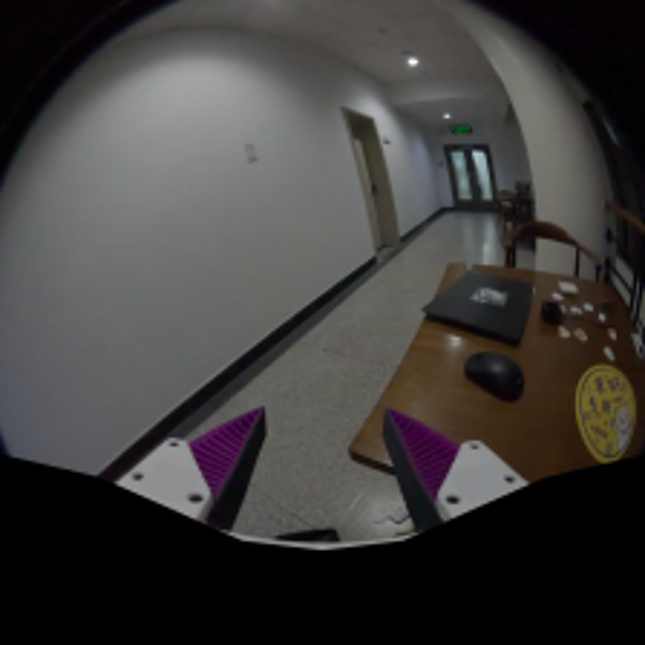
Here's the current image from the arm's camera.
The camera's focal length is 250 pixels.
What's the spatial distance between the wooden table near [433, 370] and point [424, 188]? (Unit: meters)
5.53
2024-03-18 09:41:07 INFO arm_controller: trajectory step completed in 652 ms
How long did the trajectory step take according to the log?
652 ms
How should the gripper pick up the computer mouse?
Grip it gently by its two sides and lift it straight up, without pressing down on its buttons.
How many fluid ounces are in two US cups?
16 fluid ounces
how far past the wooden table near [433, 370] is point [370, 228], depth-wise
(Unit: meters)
2.55
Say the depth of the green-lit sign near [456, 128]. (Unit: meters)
4.34
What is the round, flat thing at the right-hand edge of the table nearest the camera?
It is a yellow disc with dark writing and a small cartoon figure on it.
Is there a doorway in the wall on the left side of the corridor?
Yes, there is a doorway in the left wall.
